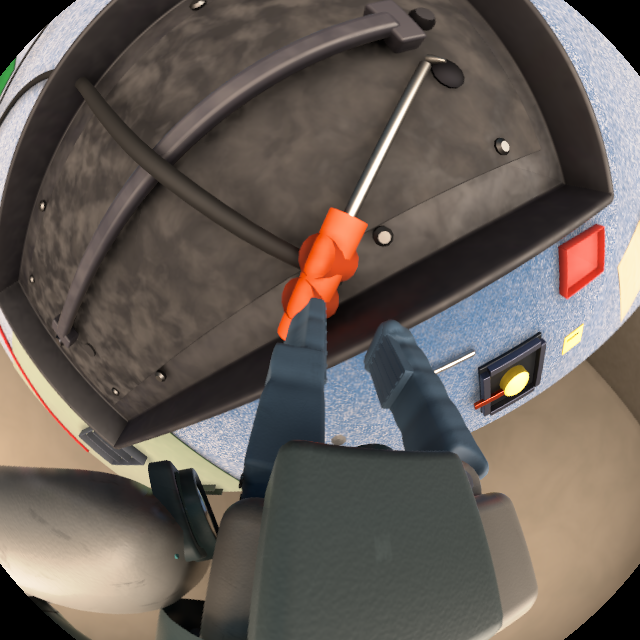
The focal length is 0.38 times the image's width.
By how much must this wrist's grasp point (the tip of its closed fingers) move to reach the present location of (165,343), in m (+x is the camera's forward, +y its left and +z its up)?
(0.131, 0.209, -0.030)

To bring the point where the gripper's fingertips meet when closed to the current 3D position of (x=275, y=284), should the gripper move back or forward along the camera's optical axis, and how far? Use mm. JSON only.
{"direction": "forward", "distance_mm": 89}

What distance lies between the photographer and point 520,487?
3.167 ft

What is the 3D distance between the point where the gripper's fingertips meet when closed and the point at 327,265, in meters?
0.057

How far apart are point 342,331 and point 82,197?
37.1 centimetres

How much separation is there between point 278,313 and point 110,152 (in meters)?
0.292

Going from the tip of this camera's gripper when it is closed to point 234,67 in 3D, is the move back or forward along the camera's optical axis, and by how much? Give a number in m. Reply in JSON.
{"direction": "back", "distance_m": 0.024}

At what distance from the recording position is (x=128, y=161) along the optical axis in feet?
0.542

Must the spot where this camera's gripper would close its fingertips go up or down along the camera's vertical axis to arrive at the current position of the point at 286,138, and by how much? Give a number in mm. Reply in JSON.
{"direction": "up", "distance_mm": 161}

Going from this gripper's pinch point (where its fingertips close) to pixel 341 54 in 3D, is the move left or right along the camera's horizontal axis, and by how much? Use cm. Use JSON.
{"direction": "right", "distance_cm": 1.9}

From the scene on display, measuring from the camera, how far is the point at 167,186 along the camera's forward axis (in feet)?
0.467

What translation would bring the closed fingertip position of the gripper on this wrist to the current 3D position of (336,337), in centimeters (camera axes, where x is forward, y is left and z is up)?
(6.2, -1.4, -1.3)

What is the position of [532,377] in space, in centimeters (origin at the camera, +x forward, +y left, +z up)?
(32.7, -40.4, -10.9)

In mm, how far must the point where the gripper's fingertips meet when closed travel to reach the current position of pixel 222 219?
110

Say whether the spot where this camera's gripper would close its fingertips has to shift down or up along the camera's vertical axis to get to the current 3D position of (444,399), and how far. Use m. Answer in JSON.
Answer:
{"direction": "down", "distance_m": 0.033}

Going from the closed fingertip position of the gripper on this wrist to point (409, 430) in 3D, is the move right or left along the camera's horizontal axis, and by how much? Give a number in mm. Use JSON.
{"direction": "right", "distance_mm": 41}

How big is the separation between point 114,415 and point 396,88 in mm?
741

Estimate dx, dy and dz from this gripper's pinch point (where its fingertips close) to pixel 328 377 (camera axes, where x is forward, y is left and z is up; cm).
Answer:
(17.6, -1.1, -7.7)

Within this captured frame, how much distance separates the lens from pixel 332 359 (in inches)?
7.76

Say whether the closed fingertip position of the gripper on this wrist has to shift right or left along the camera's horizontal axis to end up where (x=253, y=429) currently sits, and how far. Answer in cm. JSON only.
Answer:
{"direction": "left", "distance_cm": 1.8}
